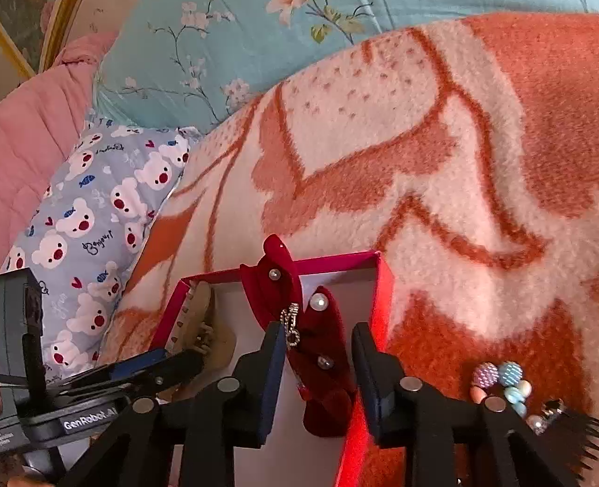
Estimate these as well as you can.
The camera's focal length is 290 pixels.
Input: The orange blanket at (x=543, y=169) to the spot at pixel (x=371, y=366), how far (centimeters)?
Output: About 18.1 centimetres.
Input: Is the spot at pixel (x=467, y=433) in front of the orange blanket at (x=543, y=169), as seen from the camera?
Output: Yes.
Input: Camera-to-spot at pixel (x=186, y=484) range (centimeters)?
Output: About 4.2 centimetres.
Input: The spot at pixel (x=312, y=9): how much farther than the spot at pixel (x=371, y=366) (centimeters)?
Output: About 17.9 centimetres.
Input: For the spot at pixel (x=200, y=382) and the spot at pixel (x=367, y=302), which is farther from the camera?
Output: The spot at pixel (x=200, y=382).
